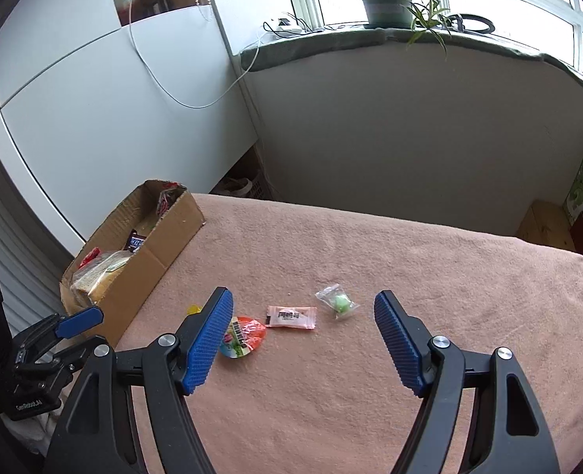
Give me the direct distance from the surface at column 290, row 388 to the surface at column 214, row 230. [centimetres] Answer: Approx. 23.2 cm.
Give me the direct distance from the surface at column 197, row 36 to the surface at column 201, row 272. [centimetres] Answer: Approx. 62.0 cm.
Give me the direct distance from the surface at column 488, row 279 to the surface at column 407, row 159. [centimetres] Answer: Approx. 51.7 cm.
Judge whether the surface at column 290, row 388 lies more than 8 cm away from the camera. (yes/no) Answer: Yes.
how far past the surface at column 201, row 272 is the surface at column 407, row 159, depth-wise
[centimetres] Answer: Approx. 31.8 cm.
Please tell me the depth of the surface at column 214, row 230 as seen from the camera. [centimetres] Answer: Approx. 33.1 cm.
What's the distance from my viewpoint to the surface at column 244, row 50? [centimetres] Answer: Approx. 54.9 cm.
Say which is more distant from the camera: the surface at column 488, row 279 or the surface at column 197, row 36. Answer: The surface at column 197, row 36.
